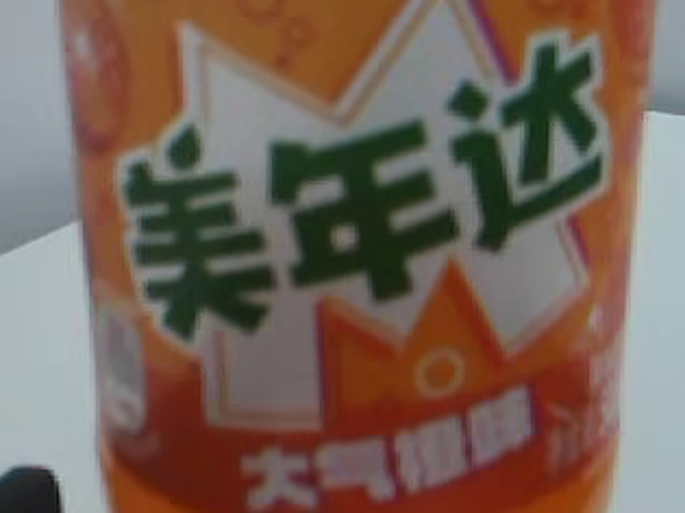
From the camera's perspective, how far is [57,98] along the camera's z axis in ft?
1.59

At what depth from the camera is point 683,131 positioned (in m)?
0.56

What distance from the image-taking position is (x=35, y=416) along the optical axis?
323mm

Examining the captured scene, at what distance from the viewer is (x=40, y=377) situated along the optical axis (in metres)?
0.34

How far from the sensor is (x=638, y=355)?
0.35 metres

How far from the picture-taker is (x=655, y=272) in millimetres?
408

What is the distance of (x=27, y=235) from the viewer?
1.606 feet
